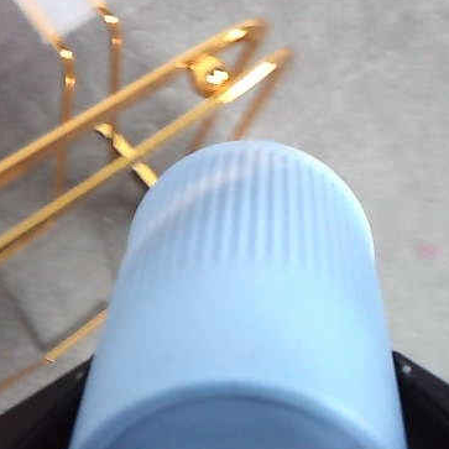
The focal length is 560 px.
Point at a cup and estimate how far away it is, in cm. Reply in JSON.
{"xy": [246, 334], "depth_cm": 8.9}
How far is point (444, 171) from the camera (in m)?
0.36
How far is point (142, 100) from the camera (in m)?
0.32
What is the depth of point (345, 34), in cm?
35.9
